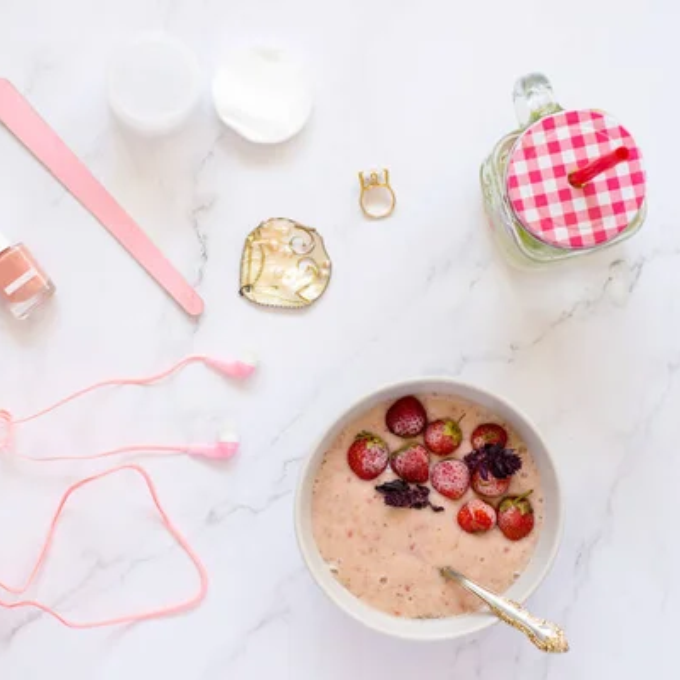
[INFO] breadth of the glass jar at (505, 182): 8.9 cm
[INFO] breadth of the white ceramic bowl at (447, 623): 14.1 cm
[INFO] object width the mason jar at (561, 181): 8.5 cm
